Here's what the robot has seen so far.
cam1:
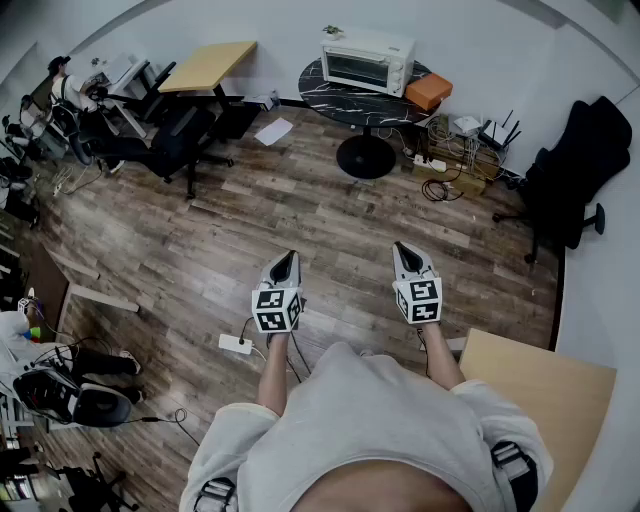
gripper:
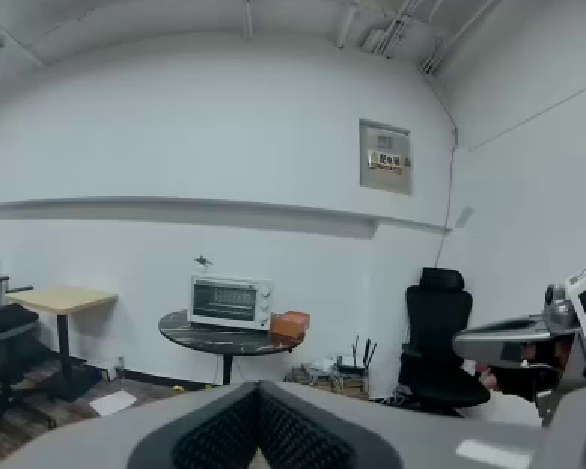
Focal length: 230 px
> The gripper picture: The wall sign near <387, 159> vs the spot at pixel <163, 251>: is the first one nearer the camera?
no
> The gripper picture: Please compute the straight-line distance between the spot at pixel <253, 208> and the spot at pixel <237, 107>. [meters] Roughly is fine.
about 0.8 m
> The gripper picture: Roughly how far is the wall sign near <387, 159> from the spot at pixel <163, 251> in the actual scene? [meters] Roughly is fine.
about 1.9 m
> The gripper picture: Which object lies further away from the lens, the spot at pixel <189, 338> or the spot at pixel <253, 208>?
the spot at pixel <253, 208>
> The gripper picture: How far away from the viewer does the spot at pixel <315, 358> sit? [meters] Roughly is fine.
about 1.6 m
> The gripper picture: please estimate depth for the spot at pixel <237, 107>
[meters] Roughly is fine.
about 1.6 m
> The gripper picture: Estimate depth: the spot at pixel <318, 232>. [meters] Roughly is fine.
about 1.7 m
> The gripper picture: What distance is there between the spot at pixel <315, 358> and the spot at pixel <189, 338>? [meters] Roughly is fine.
about 1.1 m
